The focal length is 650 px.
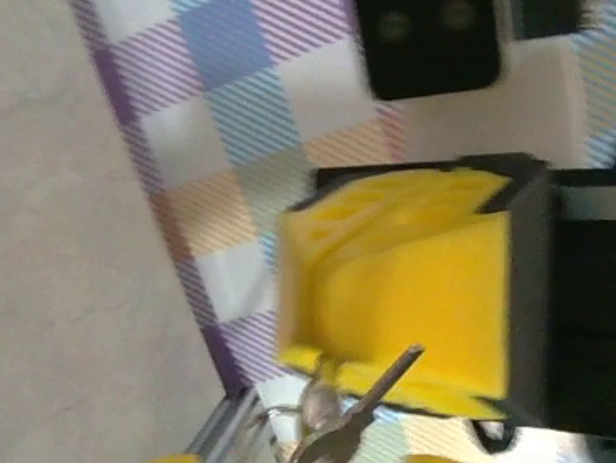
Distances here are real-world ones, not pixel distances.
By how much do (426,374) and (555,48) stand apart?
105 mm

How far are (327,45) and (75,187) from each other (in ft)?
0.979

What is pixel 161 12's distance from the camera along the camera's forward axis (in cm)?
71.8

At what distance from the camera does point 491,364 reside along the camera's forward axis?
0.116m

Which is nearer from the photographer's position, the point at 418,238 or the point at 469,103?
the point at 418,238

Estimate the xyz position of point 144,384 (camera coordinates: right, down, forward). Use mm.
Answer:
(-153, 143, 600)

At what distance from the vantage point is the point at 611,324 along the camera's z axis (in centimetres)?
15.8

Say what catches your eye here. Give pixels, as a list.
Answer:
- key (350, 415)

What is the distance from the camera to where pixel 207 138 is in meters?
0.744

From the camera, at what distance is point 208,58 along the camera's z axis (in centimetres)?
72.0

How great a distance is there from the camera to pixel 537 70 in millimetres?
176

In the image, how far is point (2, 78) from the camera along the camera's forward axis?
0.535 metres

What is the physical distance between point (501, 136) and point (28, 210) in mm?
435

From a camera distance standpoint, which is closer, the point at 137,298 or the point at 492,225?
the point at 492,225

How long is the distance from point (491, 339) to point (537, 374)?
0.036 metres

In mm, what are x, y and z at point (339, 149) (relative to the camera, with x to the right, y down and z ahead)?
(34, -89, 714)

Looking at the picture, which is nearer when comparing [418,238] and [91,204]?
[418,238]

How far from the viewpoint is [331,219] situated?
136 mm
